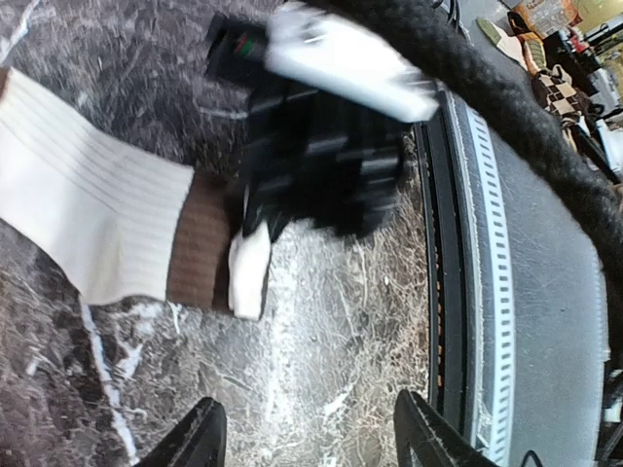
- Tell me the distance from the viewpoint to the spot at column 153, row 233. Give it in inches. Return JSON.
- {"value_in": 6.6}
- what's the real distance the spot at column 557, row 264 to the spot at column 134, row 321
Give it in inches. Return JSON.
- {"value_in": 18.3}
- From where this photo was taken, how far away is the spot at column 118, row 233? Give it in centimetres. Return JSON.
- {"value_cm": 15.8}
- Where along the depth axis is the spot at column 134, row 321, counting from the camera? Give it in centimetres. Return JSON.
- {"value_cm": 15.3}
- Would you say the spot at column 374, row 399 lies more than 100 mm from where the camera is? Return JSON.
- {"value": true}
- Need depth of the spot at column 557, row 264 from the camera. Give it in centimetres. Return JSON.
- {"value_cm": 35.1}
